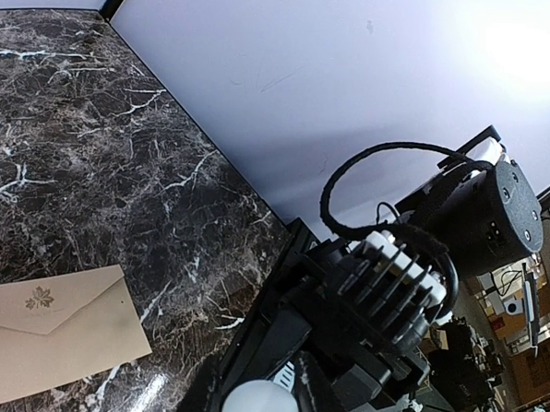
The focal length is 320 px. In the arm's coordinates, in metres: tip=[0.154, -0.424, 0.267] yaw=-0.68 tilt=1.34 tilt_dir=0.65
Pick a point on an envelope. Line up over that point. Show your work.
Envelope: at (43, 334)
Going straight down, the gripper lands at: (68, 402)
Offset right in the picture ≈ -0.040 m
Offset up in the picture ≈ 0.056 m
Picture right, in the arm's axes = (cos(yaw), sin(yaw)) = (cos(-0.68), sin(-0.68)) = (0.778, -0.629)
Picture up, in the arm's axes = (-sin(yaw), cos(yaw)) = (0.629, 0.778)
Move = offset right × picture right + offset up × picture up = -0.040 × (0.778, -0.629) + 0.056 × (0.629, 0.778) = (0.004, 0.069) m
New position = tip + move = (0.154, -0.424) + (0.004, 0.069) = (0.158, -0.355) m
Length of the move = √(0.004² + 0.069²) = 0.069 m
Lined up before moving (within 0.02 m)? 0.069 ≥ 0.02, so no
